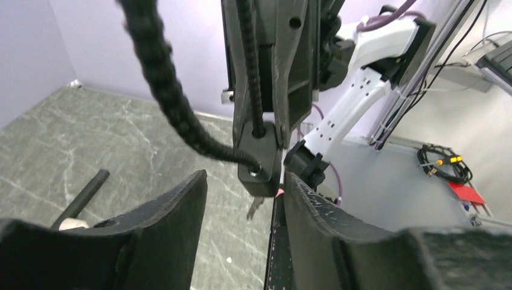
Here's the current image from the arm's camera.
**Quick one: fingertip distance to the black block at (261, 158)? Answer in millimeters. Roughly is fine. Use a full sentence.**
The Euclidean distance from the gripper fingertips to the black block at (261, 158) is 27 millimetres.

